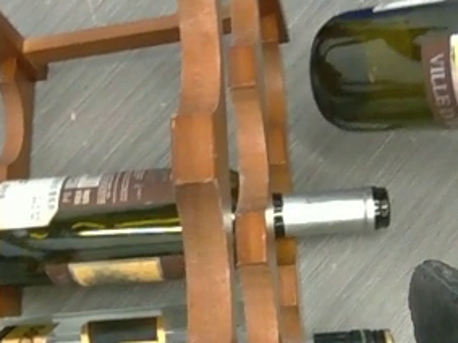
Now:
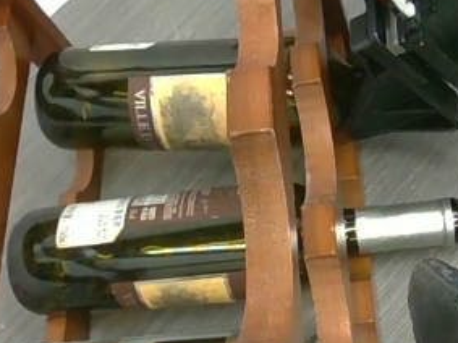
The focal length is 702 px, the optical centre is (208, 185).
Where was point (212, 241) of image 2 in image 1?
[145, 223]
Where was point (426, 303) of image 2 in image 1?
on the gripper
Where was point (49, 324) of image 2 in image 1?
out of view
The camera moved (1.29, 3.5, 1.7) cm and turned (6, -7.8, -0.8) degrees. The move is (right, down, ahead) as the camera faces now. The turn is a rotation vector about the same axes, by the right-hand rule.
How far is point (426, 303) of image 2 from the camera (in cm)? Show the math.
Match in image 1: it moves with the camera, so can't triangulate
Estimated depth ≈ 13.6 cm
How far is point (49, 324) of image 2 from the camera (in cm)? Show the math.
Match in image 1: out of view, so can't triangulate
Estimated depth ≈ 48.0 cm
